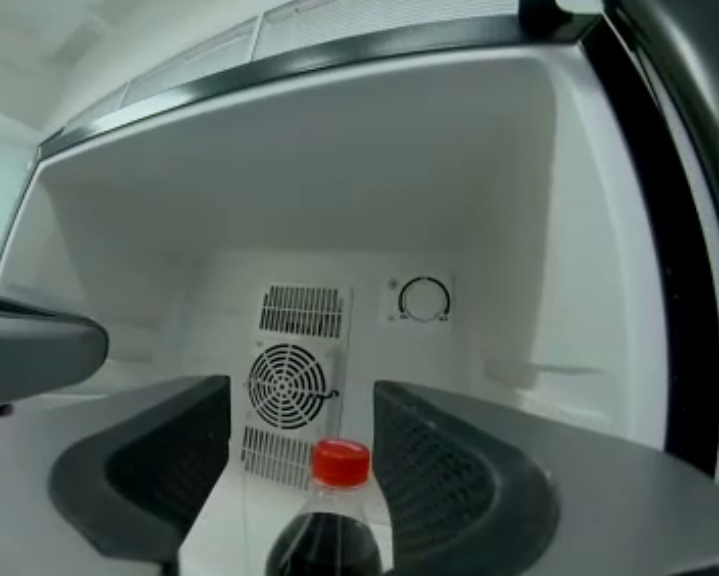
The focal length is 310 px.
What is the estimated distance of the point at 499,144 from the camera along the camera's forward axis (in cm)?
12.6

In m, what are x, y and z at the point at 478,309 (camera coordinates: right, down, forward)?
(0.105, 0.020, 0.273)

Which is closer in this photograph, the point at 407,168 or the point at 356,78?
the point at 356,78

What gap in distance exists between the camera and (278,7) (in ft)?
3.19

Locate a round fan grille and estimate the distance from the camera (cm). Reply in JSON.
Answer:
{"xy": [282, 387], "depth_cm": 29.8}

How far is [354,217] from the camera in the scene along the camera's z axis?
220 mm

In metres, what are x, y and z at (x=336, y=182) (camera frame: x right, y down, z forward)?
(-0.013, -0.062, 0.174)

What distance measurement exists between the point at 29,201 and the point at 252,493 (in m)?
0.35

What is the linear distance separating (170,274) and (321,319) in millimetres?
200

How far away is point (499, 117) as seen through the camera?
4.41 inches

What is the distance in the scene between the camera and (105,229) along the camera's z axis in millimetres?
234

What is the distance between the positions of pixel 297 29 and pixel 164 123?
122.7 cm

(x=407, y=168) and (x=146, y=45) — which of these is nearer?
(x=407, y=168)

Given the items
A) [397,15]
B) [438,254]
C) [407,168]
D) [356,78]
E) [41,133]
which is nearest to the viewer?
[356,78]

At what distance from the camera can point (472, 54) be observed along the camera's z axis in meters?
0.09

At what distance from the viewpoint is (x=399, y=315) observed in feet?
0.97

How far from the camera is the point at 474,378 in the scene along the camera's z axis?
0.27 meters

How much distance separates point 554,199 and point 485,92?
4.8 cm
